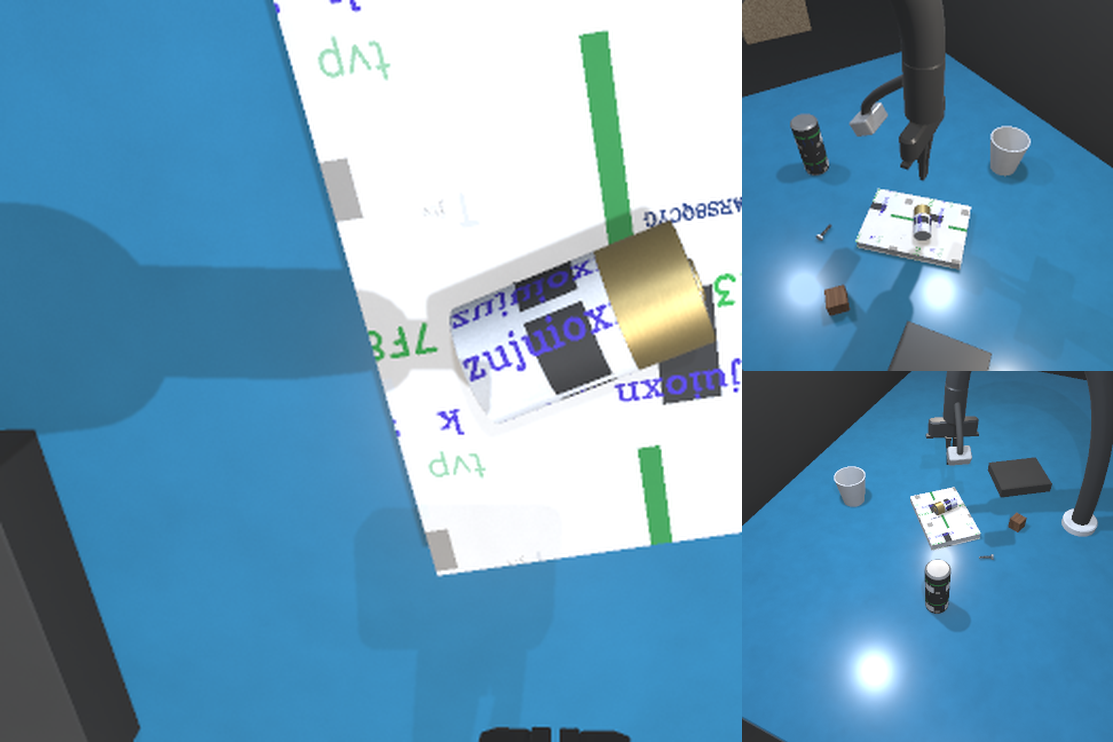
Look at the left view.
camera range to the battery located at 582,323 = 19.5 cm
depth at the book located at 569,141 = 20.9 cm
the book located at 569,141 → the battery located at 582,323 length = 4.9 cm
distance from camera to point 491,52 = 20.5 cm
less depth (point 340,436 vs point 421,340) = point 421,340
